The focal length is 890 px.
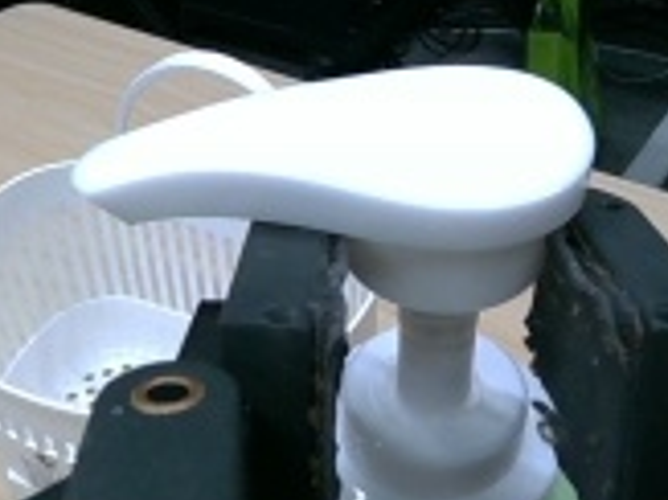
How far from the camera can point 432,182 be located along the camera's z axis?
0.085 metres

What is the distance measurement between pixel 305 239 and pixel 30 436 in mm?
223

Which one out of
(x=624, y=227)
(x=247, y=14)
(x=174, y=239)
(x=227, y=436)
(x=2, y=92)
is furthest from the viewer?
(x=247, y=14)

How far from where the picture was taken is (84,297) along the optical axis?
1.319ft

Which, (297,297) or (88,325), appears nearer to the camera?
(297,297)

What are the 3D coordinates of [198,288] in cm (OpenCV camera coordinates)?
(-5.9, 1.7, 39.7)

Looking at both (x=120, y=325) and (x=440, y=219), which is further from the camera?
(x=120, y=325)

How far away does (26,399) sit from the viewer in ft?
0.878

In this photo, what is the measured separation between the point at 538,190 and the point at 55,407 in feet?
0.696

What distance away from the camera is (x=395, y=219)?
0.277ft

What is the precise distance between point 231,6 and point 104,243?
60.40 inches

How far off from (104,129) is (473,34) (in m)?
1.626

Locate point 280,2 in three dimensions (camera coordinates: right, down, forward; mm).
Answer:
(-108, -509, 1802)

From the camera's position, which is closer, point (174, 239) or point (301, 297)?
point (301, 297)

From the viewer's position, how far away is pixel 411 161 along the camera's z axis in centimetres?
8.7

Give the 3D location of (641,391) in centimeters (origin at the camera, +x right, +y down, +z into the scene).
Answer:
(2.6, 1.2, 7.5)

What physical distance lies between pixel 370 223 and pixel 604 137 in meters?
1.728

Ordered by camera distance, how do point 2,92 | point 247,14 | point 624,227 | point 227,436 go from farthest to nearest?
point 247,14 → point 2,92 → point 624,227 → point 227,436

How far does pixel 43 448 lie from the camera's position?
28.5 cm

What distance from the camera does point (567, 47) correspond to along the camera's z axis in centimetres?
140.6

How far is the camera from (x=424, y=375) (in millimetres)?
97

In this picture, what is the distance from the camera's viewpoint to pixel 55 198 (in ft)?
1.207

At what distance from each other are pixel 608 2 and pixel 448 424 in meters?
2.224
